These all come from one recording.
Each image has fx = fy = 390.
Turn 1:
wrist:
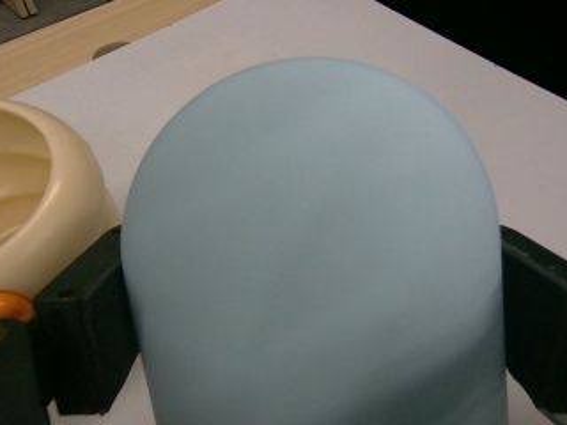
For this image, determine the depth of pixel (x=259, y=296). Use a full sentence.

The distance from the camera to pixel (x=259, y=296) is 6.7 centimeters.

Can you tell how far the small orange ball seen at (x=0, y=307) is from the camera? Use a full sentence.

From the lens, the small orange ball seen at (x=0, y=307) is about 11.6 centimeters away.

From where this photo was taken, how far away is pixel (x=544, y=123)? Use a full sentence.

Judging by eye, pixel (x=544, y=123) is 34.7 centimeters from the camera.

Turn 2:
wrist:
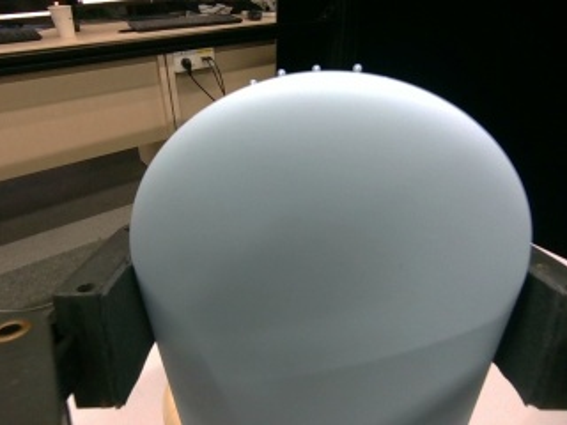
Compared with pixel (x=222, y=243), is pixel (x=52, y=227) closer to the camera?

no

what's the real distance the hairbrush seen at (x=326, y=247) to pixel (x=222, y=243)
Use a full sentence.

The actual distance between the hairbrush seen at (x=326, y=247) and pixel (x=222, y=243) is close to 1.8 centimeters.

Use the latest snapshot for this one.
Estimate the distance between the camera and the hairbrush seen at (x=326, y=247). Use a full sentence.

The distance between the camera and the hairbrush seen at (x=326, y=247) comes out to 6.5 centimeters.

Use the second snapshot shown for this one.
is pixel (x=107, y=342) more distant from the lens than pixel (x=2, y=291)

no

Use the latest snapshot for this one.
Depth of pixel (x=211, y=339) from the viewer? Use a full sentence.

The photo places pixel (x=211, y=339) at a depth of 7.3 centimeters.

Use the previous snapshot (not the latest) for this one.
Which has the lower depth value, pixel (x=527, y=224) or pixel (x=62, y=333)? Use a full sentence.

Looking at pixel (x=527, y=224) and pixel (x=62, y=333), what sits nearer the lens is pixel (x=62, y=333).

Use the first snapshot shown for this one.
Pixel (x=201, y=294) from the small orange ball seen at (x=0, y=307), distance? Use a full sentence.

The estimated distance from the small orange ball seen at (x=0, y=307) to pixel (x=201, y=294) is 8.8 centimeters.

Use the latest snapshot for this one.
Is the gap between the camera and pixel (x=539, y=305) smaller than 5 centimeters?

no

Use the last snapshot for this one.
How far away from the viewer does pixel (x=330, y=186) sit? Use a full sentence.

Pixel (x=330, y=186) is at a depth of 6.4 centimeters.

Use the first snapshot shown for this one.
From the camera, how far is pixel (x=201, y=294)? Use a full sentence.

The distance between the lens and pixel (x=201, y=294) is 6.9 centimeters.

